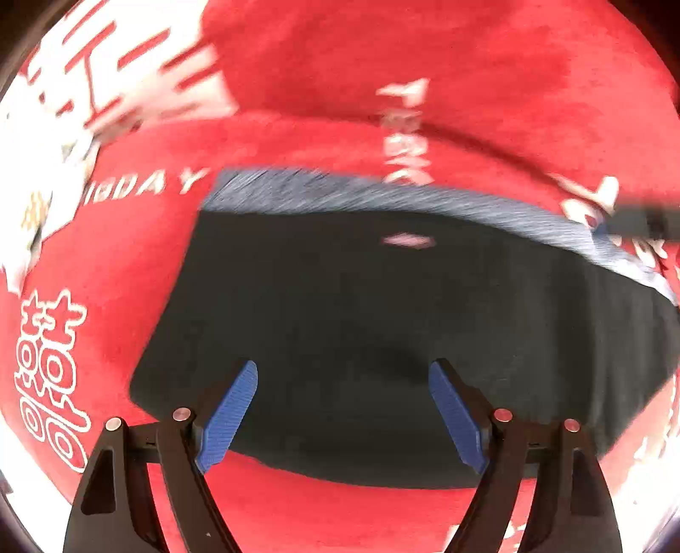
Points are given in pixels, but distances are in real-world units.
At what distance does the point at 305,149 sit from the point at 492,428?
202 millimetres

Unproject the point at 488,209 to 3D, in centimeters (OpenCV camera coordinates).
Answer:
(9.3, -5.1, 14.3)

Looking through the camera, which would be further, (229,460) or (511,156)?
(511,156)

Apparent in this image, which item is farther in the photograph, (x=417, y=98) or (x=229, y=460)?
(x=417, y=98)

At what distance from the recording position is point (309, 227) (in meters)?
0.135

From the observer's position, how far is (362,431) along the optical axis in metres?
0.105

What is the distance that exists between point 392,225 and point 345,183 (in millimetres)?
38

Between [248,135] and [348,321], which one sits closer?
[348,321]

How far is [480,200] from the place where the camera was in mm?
147

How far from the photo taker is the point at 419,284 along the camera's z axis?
4.93 inches

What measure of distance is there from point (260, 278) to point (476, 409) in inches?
4.42

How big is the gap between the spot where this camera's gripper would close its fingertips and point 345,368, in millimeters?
17

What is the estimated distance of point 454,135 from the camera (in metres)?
0.184

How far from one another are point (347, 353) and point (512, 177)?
19.7cm

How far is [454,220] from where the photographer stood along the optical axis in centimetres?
13.7

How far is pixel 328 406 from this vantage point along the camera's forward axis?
0.357 feet

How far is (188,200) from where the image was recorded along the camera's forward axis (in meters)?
0.156

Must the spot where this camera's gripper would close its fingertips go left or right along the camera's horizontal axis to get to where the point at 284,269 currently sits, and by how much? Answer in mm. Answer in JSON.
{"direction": "left", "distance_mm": 29}

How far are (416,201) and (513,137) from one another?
0.134 m

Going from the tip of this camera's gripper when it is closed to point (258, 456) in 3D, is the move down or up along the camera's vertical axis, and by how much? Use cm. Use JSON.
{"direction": "down", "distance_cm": 4.3}

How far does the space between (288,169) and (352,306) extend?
9.4 centimetres

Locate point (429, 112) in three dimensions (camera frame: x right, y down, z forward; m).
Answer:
(0.073, -0.148, 0.174)

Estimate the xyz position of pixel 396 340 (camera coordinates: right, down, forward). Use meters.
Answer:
(0.025, 0.023, 0.118)

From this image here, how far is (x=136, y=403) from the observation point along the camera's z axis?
10.8 cm

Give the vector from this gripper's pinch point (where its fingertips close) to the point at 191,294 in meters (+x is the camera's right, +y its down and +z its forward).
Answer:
(-0.085, -0.032, 0.002)
